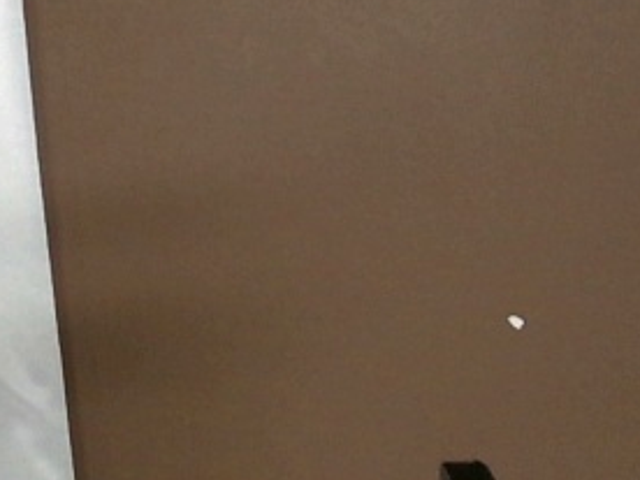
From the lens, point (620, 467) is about 63.6 centimeters away.
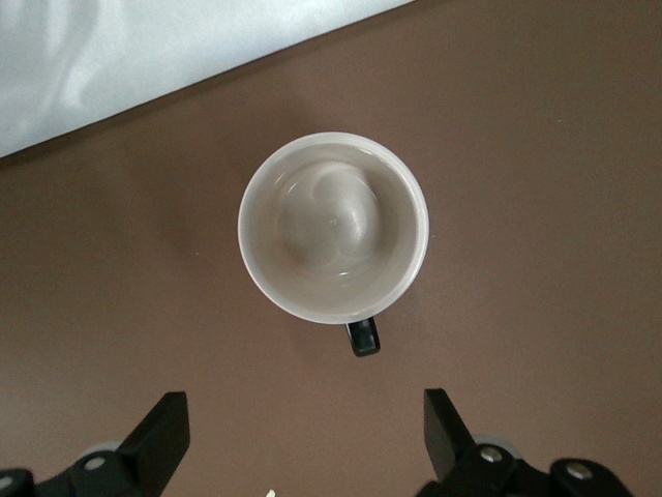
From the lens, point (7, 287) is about 28.6 centimeters away.
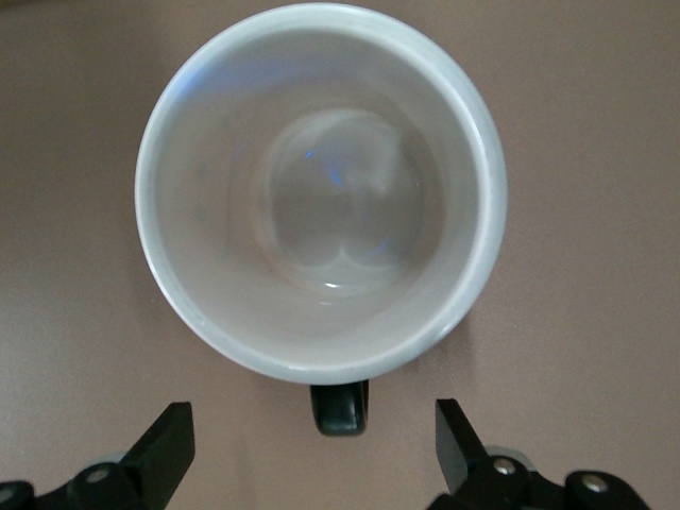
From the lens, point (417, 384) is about 19.5 centimeters away.
